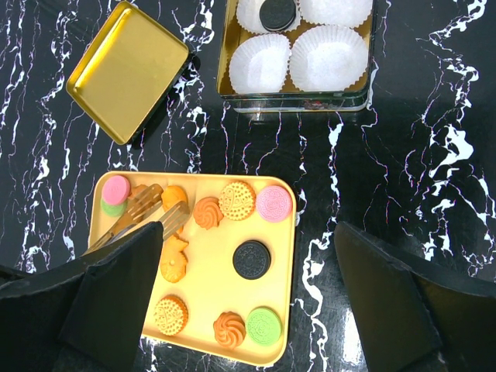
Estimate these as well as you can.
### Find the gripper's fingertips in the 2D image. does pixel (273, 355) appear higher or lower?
Pixel (273, 355) is lower in the 2D image.

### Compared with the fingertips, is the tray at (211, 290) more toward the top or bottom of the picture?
The tray at (211, 290) is closer to the bottom edge than the fingertips.

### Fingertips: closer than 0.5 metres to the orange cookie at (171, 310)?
Yes.

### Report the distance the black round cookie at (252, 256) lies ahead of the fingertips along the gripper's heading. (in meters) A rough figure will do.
Something like 0.09 metres.

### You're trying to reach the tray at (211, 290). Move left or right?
Left for the tray at (211, 290).

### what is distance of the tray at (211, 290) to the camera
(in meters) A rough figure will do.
Depth: 0.39 metres.

